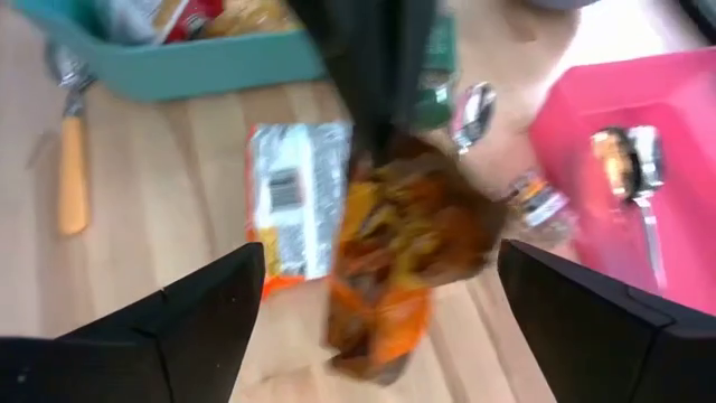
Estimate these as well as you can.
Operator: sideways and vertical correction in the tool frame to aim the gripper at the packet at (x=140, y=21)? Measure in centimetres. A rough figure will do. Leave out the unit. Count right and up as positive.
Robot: [-17, 8]
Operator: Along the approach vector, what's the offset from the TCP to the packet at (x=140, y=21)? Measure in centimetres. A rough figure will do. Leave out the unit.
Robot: 19
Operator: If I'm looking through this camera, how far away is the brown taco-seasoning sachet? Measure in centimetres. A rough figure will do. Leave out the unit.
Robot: 10
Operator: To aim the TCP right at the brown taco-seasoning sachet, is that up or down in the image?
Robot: up
